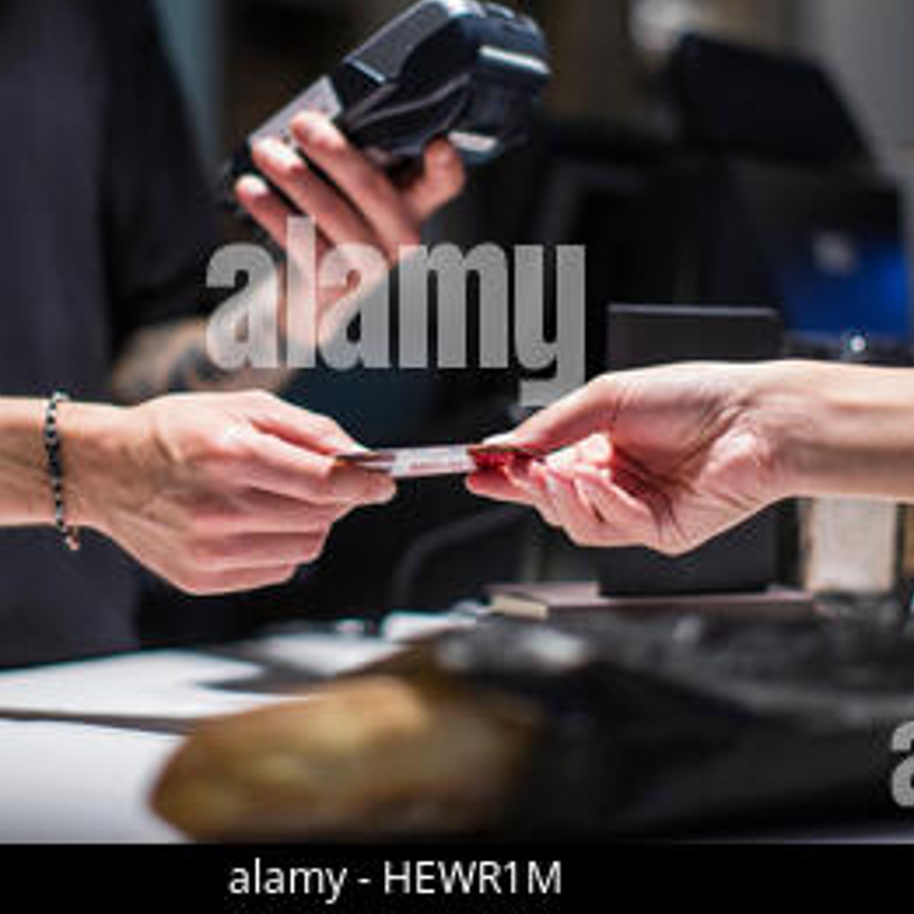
Estimate the physical length of the credit card from the picture. Round it. Reply in plain English.
close to 8 cm

What's your best estimate of how long the black beaded bracelet at pixel 57,471 is? Round it. Reply in plain English.
Approximately 7 cm.

distance from camera to the black beaded bracelet at pixel 57,471? Round it. Reply in plain English.
Roughly 94 cm from the viewpoint.

What's the straight distance from the black beaded bracelet at pixel 57,471 over to the credit card at pixel 435,460? Round it. Reply in plain English.
Close to 17 cm.

